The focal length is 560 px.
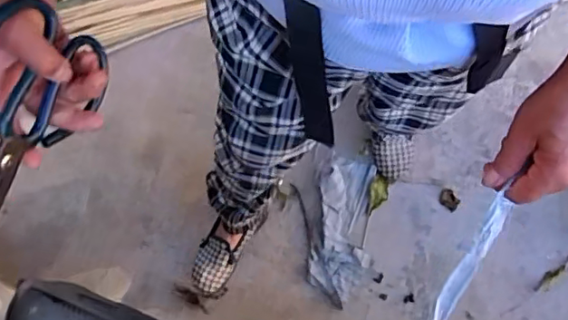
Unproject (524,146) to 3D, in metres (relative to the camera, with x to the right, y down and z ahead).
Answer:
(0.184, -0.010, 0.429)

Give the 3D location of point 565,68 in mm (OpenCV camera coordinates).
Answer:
(203, -66, 405)

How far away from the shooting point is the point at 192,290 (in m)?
1.159

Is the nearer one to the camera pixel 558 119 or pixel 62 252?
pixel 558 119

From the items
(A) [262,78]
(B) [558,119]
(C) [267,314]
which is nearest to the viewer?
(B) [558,119]

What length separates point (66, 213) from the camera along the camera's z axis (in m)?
1.269

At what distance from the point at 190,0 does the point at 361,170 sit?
57.2 centimetres

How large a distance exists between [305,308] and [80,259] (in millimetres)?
507

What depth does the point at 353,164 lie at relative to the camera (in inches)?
48.33

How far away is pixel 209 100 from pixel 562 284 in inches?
33.20

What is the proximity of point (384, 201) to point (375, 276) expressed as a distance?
6.15 inches

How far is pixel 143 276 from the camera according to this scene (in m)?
1.194

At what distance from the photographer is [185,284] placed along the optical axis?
116.9 centimetres

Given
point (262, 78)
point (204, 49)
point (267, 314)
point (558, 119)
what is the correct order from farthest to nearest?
point (204, 49) > point (267, 314) > point (262, 78) > point (558, 119)

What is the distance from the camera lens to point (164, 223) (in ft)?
4.016

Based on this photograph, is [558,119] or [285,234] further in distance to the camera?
[285,234]

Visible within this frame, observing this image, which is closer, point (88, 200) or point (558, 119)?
point (558, 119)

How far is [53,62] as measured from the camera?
41.2 centimetres

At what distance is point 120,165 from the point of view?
1.280 meters

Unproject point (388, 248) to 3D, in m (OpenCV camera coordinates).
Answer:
(0.218, 0.186, 1.175)

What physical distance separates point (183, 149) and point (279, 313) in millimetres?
418

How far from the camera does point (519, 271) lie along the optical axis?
3.814ft

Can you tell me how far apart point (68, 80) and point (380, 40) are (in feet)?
0.777
